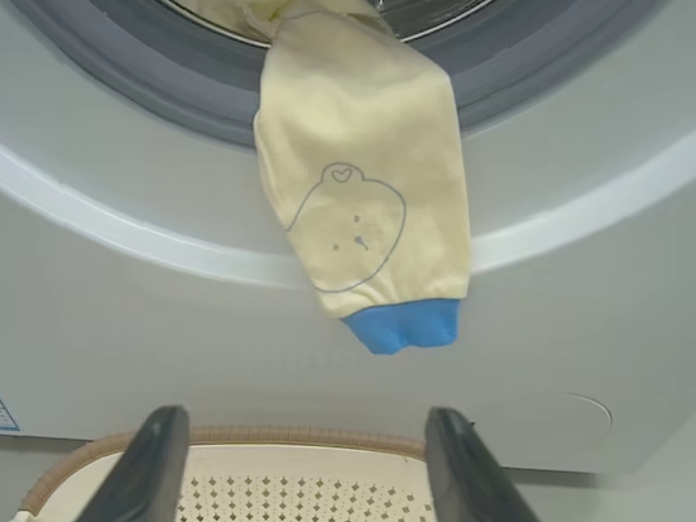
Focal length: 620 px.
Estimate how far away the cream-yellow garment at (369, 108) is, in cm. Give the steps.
Physical span ≈ 9.3 cm
Edge pixels: (261, 160), (444, 73)
Apparent span = √((444 − 261)² + (160 − 73)²) = 203 px
Depth = focal length × physical span ÷ apparent span = 620 × 9.3 ÷ 203 = 28.4 cm
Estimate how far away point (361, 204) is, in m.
0.311
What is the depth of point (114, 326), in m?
0.392
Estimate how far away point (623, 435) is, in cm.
46.4
